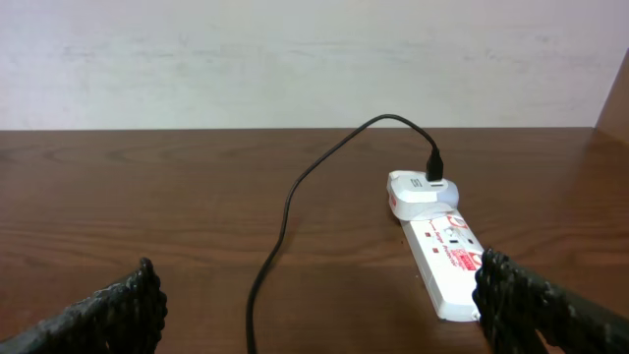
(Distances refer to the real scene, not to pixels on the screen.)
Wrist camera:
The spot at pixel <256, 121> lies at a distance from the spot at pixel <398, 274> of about 16 inches.
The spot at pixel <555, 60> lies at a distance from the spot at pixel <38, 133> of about 39 inches.
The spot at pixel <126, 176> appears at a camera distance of 19 inches.
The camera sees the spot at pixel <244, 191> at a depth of 18 inches.
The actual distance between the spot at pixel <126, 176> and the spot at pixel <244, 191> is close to 8 inches.
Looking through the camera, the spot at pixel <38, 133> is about 24 inches away.
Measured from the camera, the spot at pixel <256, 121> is 25 inches away.
